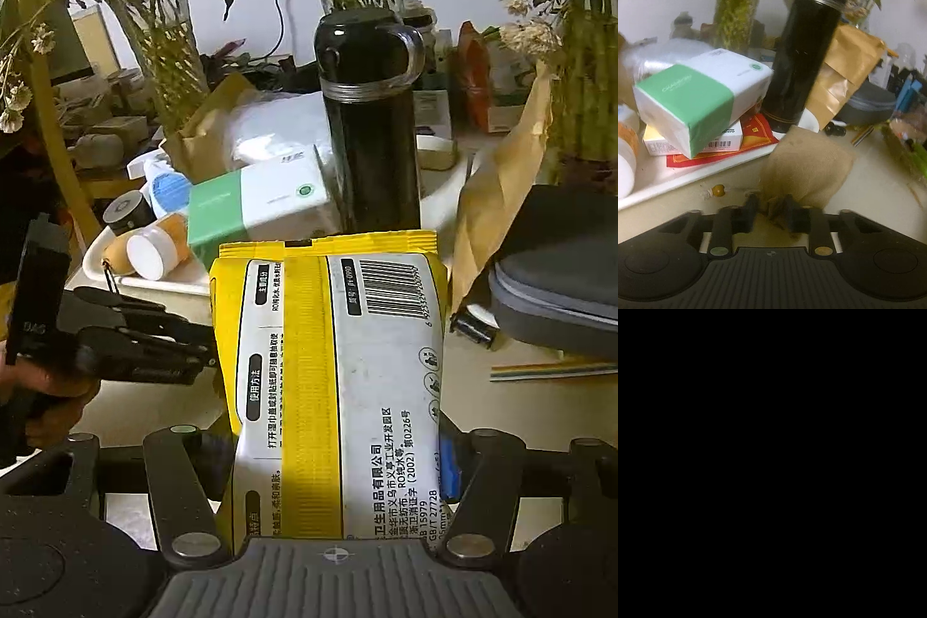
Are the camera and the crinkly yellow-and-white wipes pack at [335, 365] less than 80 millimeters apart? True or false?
False

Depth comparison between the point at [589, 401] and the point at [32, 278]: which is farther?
Between the point at [589, 401] and the point at [32, 278], the greater distance from the camera belongs to the point at [589, 401].

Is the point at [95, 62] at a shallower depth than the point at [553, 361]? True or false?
False

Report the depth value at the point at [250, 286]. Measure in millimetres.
Judging by eye, the point at [250, 286] is 132 millimeters from the camera.

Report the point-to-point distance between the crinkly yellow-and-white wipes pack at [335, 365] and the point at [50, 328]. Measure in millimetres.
distance from the crinkly yellow-and-white wipes pack at [335, 365] to the point at [50, 328] is roughly 233 millimeters

